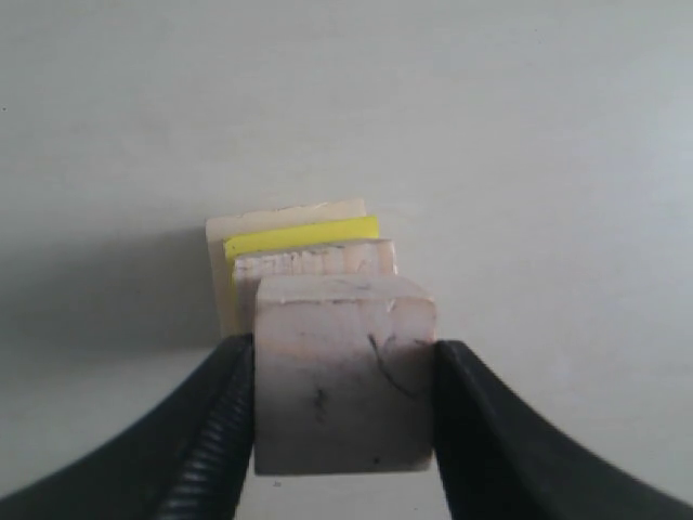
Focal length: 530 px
- If I drew a straight line from the surface at (x=583, y=335) to the surface at (x=690, y=207), how long would it be (millimeters)?
= 121
- For the log: distance between the surface at (x=114, y=138) and the surface at (x=482, y=146) (millimeters)?
= 238
- i need the depth for the surface at (x=482, y=146)
In millimeters, please.
= 363
- distance from camera to the surface at (x=319, y=310) (millimeters)?
= 109
- In terms of distance to the camera, which is greater: the surface at (x=114, y=138) or the surface at (x=690, y=207)?
= surface at (x=690, y=207)
